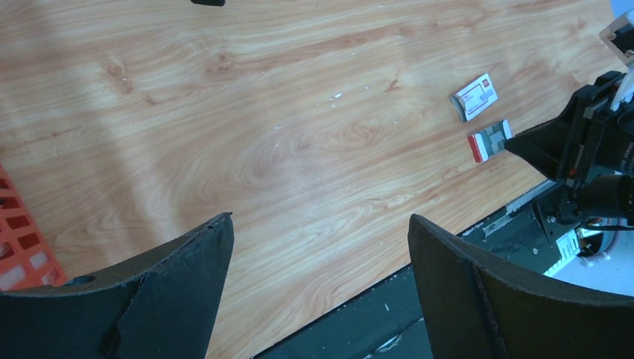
Operator: Where's the red basket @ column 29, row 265 relative to the claw, left or right? Answer in a sentence.
Robot: It's left for the red basket.
